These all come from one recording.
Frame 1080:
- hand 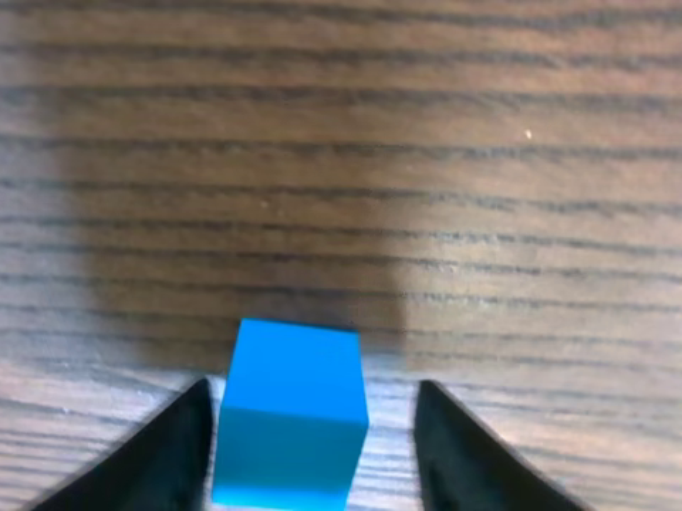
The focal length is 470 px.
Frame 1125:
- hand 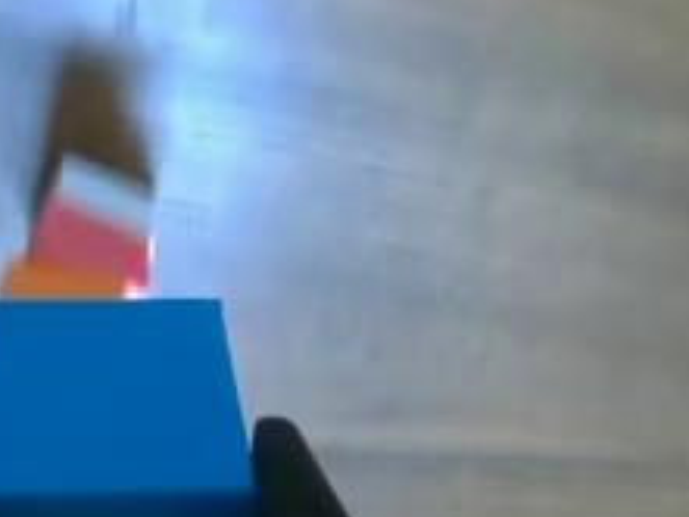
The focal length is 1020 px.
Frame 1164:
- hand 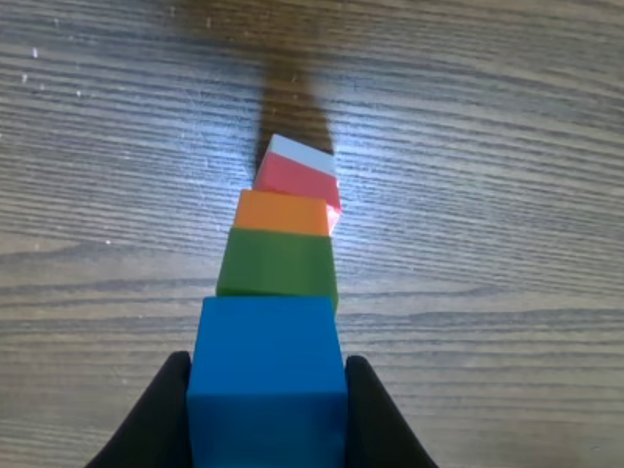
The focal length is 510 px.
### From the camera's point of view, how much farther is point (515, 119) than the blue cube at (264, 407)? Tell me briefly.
Estimated 0.119 meters.

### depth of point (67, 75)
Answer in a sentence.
The camera is 0.181 meters from point (67, 75).

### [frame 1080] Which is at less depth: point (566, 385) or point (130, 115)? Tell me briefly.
Point (130, 115), it seems.

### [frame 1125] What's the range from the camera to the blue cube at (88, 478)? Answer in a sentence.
I'd estimate 0.080 meters.

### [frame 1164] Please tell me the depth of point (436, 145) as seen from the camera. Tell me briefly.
0.201 meters or so.

